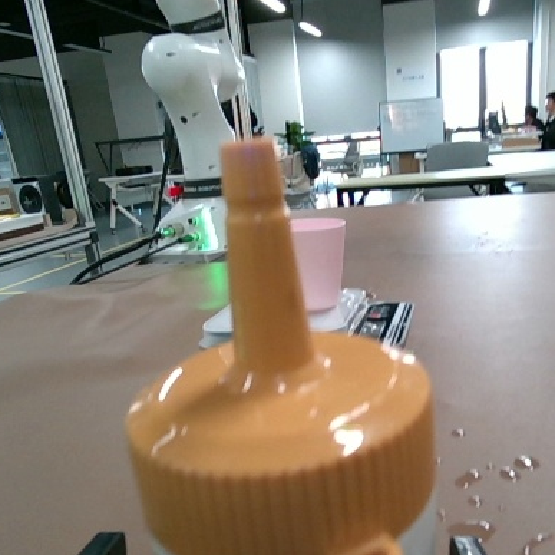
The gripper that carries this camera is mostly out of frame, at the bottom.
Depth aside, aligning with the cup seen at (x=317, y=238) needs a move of 0.00 meters right and 0.12 meters up.
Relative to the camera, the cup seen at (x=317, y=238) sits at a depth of 0.52 meters.
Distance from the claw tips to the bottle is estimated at 0.10 meters.
